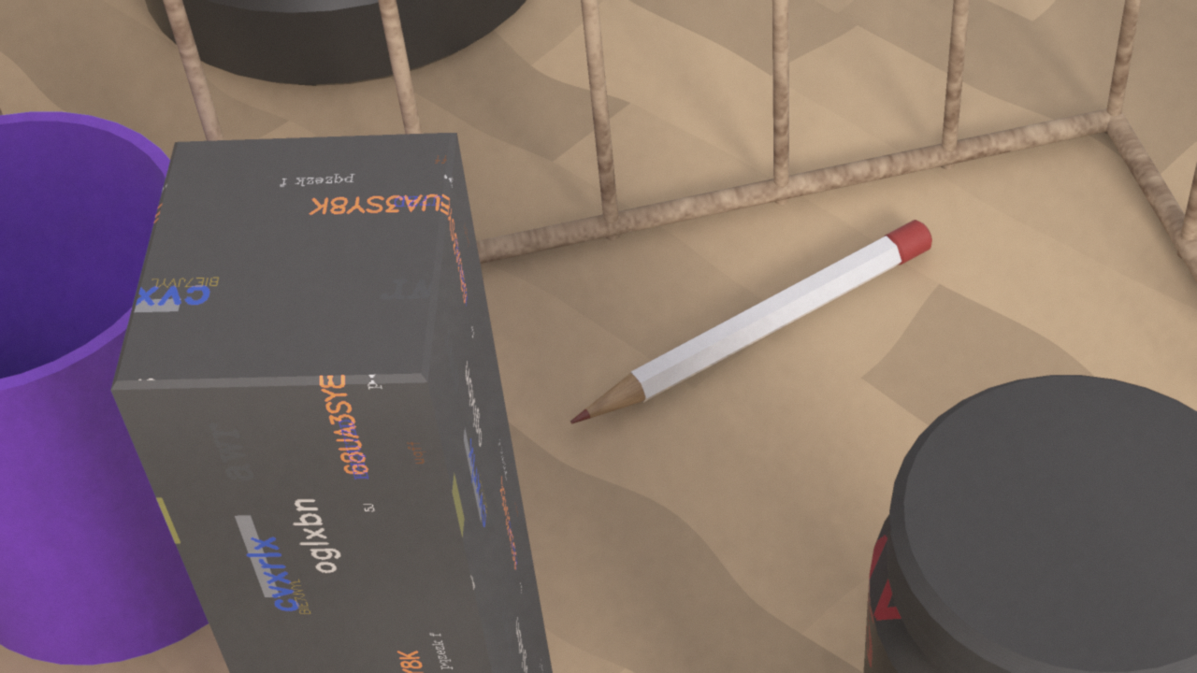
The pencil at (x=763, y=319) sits 0.480 meters from the camera.
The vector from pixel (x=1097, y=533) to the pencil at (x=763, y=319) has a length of 0.210 meters.
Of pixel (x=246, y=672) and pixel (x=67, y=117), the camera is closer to pixel (x=246, y=672).
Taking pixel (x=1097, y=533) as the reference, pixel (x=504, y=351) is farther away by 0.216 meters.
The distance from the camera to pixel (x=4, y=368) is 0.463 meters.
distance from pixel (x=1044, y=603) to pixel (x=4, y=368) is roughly 0.286 meters
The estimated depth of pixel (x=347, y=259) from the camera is 0.247 meters.
